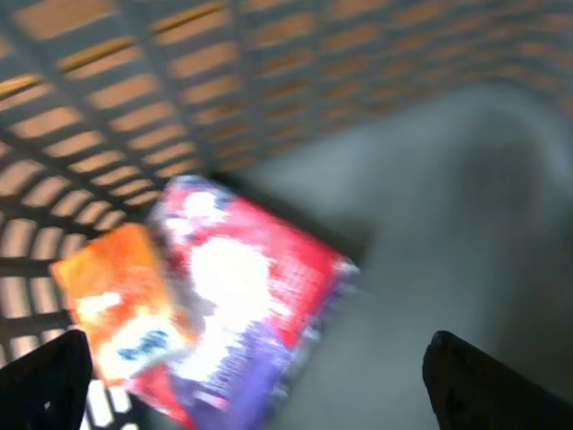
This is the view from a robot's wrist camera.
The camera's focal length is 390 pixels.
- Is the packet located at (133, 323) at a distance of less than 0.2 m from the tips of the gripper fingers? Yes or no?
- Yes.
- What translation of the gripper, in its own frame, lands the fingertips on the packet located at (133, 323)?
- 0.065 m left, then 0.069 m down, then 0.088 m forward.
